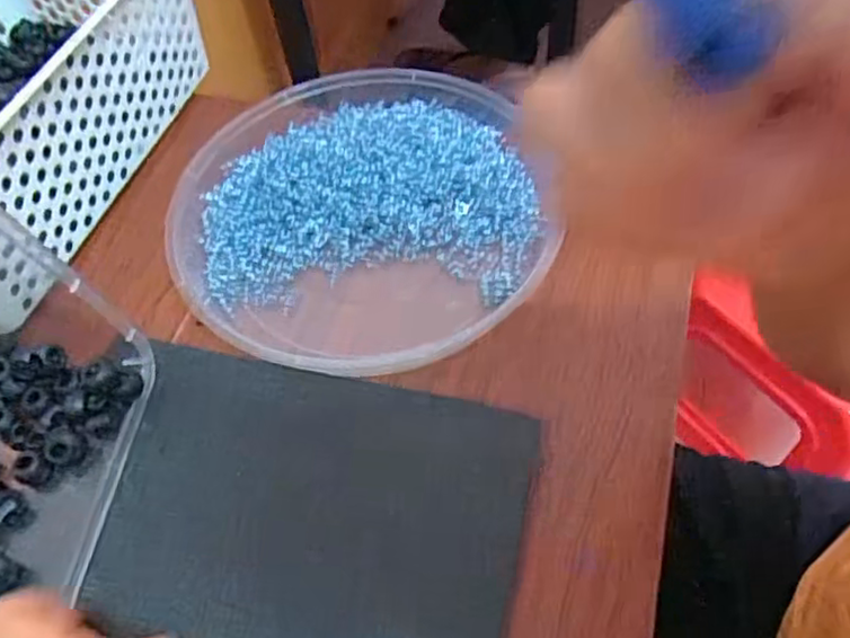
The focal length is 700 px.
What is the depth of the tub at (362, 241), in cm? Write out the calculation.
Edge pixels: (165, 231), (561, 234)
Physical size ~ 24.6 cm
Apparent size = sqrt((561 - 165)**2 + (234 - 231)**2) = 396 px
Distance from the camera = focal length * physical size / apparent size = 700 * 24.6 / 396 = 43.5 cm
